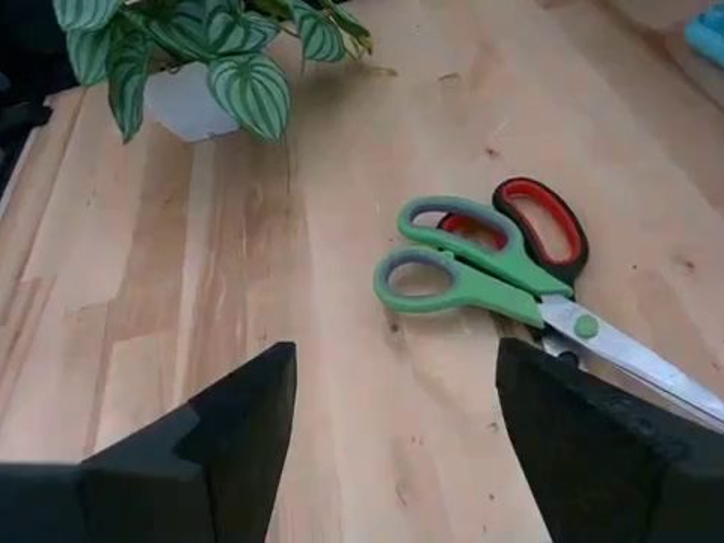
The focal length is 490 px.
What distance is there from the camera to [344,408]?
0.799 feet

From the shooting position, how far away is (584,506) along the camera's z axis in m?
0.07

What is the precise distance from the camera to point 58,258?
14.02 inches

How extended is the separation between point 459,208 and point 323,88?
19.9 centimetres

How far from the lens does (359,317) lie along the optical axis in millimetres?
273

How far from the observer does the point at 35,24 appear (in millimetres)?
499

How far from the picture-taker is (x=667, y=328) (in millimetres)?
235

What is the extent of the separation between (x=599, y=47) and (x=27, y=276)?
0.46 metres

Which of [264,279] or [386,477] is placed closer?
[386,477]

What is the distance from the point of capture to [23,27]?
486mm

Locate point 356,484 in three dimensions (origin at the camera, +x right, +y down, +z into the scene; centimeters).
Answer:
(-0.3, 9.7, 22.1)

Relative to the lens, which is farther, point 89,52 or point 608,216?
point 89,52

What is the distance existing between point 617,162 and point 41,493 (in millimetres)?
331

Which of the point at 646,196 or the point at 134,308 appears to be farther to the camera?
the point at 134,308

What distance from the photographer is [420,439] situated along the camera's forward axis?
22.7cm

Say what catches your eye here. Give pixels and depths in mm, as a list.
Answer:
- scissors [513,287]: 243 mm

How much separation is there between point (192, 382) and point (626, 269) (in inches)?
9.51

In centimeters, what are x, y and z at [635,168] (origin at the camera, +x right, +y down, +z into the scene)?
(16.3, -6.2, 29.5)
